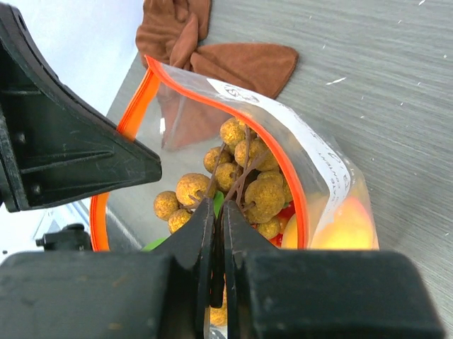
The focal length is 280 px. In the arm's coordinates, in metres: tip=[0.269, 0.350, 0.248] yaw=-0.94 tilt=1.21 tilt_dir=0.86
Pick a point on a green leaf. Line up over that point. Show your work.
Green leaf: pixel (219, 194)
Going straight down, the gripper lands at: (320, 230)
Offset right in the image: about -0.016 m
Offset up in the image: about 0.012 m
Image right, in the arm's axes = (cos(yaw), sin(yaw)) = (cos(-0.94), sin(-0.94)) = (0.590, -0.808)
Image up, in the arm's axes = (-sin(yaw), cos(yaw)) = (0.808, 0.590)
Move = offset right * image right + offset up * image up = -0.016 * (0.590, -0.808) + 0.012 * (0.808, 0.590) = (0.000, 0.020) m
Goal = tip + move = (0.269, 0.350) + (0.000, 0.020) = (0.269, 0.370) m
Length of the move = sqrt(0.000^2 + 0.020^2) = 0.02000 m
Lined up before moving (within 0.02 m)? 0.02000 >= 0.02, so no
